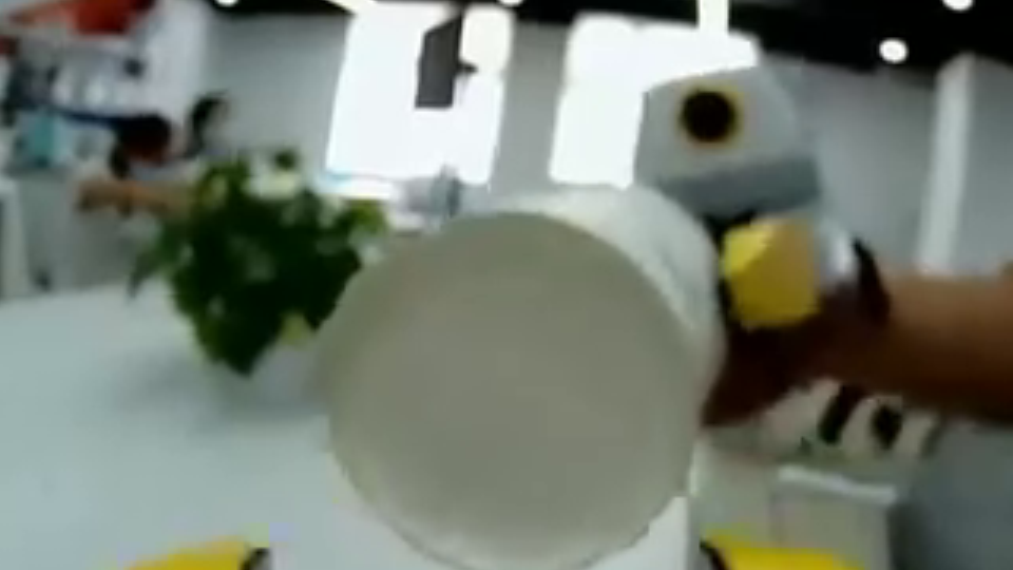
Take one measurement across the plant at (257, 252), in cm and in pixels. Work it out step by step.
Physical span ~ 24.7 cm
Opposite edges: (197, 338), (305, 185)
Apparent span = sqrt((305 - 197)**2 + (338 - 185)**2) = 187 px
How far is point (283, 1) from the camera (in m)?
6.22
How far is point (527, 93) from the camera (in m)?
5.70
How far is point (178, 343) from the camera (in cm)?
104.6
